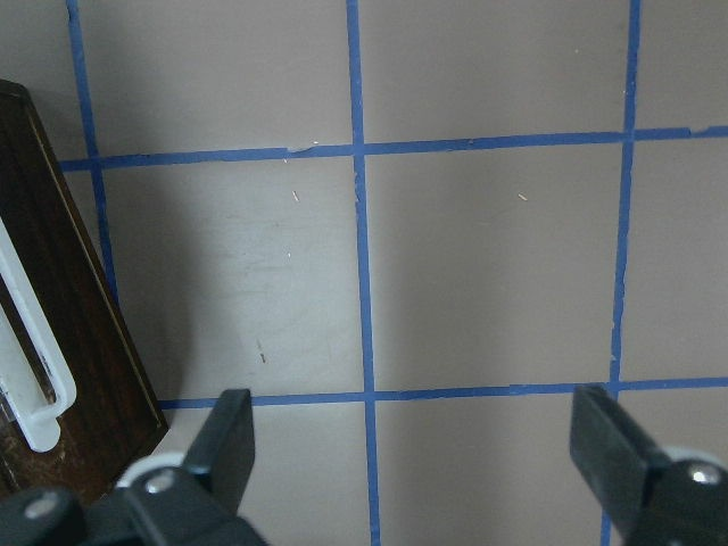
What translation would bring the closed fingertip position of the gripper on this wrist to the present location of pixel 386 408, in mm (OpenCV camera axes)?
(1, 96, 363)

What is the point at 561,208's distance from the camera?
18.85 inches

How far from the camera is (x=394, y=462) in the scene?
1.753 ft

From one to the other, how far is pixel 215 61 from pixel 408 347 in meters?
0.308

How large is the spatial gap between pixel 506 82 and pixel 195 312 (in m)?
0.350

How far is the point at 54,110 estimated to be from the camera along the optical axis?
46.6 cm

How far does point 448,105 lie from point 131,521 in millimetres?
428

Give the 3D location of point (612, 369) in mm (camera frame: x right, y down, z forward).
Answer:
(230, 94, 511)

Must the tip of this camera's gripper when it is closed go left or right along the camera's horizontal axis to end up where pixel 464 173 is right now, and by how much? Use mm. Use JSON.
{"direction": "right", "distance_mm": 70}

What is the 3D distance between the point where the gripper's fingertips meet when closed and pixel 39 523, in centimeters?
9.8

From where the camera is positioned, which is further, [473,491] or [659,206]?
[473,491]

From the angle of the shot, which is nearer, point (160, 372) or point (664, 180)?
point (664, 180)

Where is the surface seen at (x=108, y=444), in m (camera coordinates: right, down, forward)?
(-0.214, 0.140, 0.429)

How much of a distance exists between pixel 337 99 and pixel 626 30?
250 mm

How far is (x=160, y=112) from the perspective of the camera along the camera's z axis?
46.5 cm

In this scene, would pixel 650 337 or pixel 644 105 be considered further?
pixel 650 337

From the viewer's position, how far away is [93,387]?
432 millimetres

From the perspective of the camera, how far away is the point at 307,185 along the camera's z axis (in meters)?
0.478

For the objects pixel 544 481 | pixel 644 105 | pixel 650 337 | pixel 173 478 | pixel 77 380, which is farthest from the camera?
pixel 544 481

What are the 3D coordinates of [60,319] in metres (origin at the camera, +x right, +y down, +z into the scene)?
(-0.246, 0.038, 0.419)

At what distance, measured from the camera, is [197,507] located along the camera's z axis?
9.3 cm

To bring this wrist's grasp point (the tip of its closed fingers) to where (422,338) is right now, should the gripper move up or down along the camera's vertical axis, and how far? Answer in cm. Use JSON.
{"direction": "down", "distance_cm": 2.5}

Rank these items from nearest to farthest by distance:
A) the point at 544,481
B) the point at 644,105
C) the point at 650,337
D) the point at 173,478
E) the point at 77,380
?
the point at 173,478
the point at 77,380
the point at 644,105
the point at 650,337
the point at 544,481

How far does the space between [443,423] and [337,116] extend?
1.012 ft

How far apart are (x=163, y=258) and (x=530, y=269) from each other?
34.0 centimetres

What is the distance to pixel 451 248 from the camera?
48.8 centimetres

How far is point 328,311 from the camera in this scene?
0.502m
